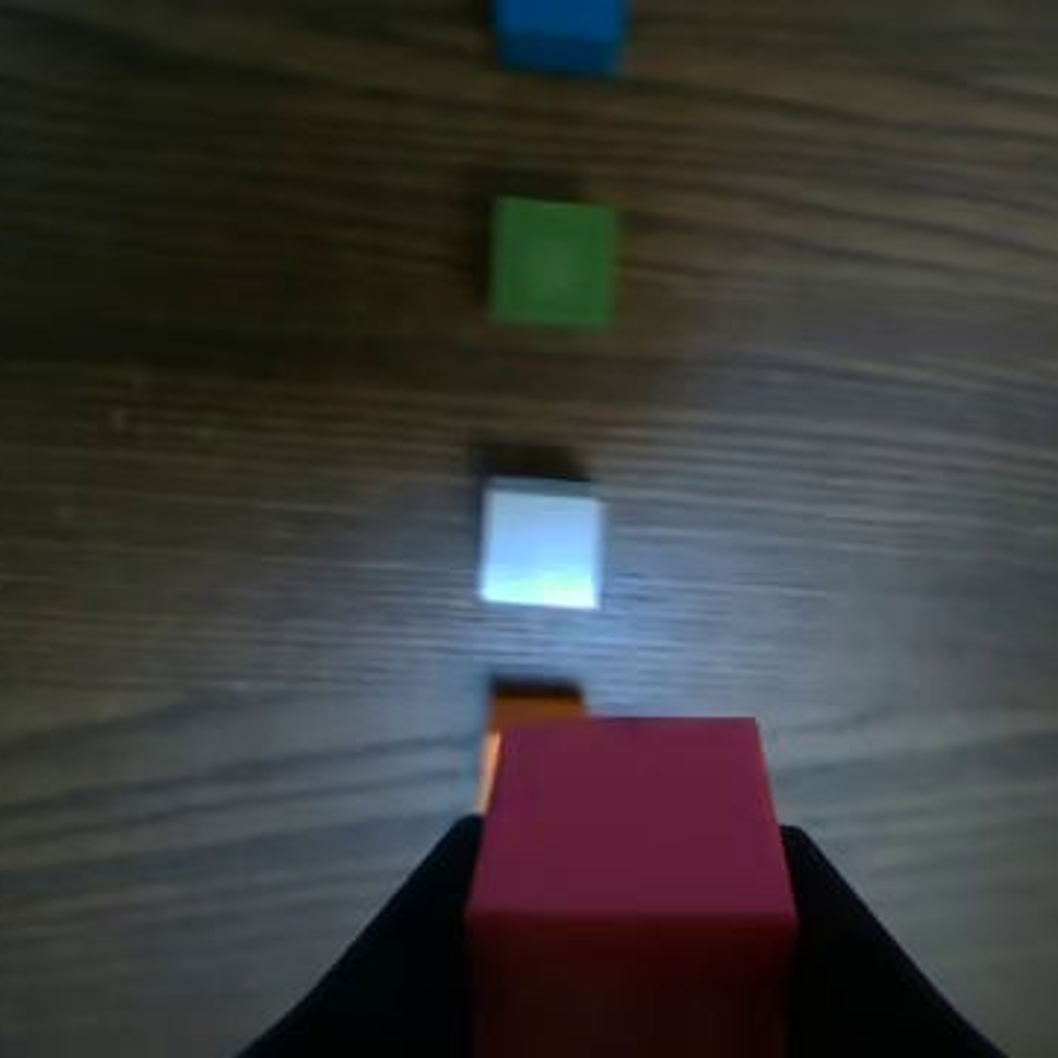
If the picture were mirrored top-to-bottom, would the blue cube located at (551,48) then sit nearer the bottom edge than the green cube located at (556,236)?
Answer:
Yes
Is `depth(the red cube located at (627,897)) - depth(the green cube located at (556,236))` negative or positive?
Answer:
Negative
